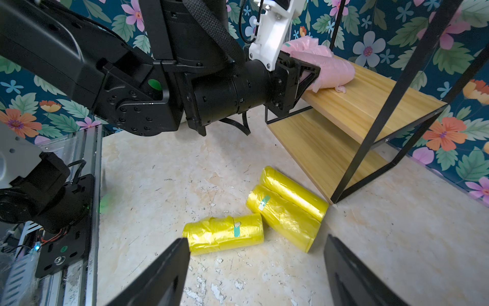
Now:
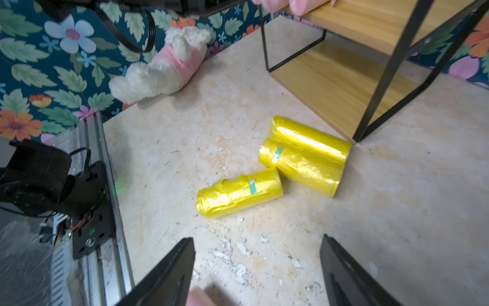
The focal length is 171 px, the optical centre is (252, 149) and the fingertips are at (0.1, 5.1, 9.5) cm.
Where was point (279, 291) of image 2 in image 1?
out of view
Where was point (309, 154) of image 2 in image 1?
[292, 207]
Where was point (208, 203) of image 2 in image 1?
[193, 238]
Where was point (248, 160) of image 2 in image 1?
[236, 201]
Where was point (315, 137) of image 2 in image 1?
[299, 192]
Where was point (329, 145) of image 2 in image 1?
[310, 202]
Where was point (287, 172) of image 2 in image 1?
[270, 220]
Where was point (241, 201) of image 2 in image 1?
[224, 242]
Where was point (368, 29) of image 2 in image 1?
[345, 120]
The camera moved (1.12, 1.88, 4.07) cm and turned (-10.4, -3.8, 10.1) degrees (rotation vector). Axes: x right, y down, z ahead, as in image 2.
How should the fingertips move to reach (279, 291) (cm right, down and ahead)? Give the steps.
Match in image 1: out of view, so can't triangulate
Depth ≈ 23.5 cm
Right of the camera ≈ 3.7 cm
Down from the camera ≈ 18.3 cm
Offset = (right, down, depth) − fingertips = (3.7, 18.3, 23.5) − (0.1, 5.1, 9.5) = (3.6, 13.2, 14.0) cm
Between the fingers? no
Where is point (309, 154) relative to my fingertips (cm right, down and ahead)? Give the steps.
Match in image 1: (292, 207)
Lens distortion: small, but non-square pixels can throw off triangulation
Depth ≈ 28.0 cm
Right of the camera = (x − centre x) × depth / focal length = (309 − 252) × 28.0 / 171 = 9.3 cm
Down from the camera = (y − centre y) × depth / focal length = (154 − 149) × 28.0 / 171 = 0.8 cm
Offset = (right, down, depth) − fingertips = (9.3, 0.8, 28.0) − (0.1, 5.1, 9.5) = (9.2, -4.3, 18.5) cm
Between the fingers? no
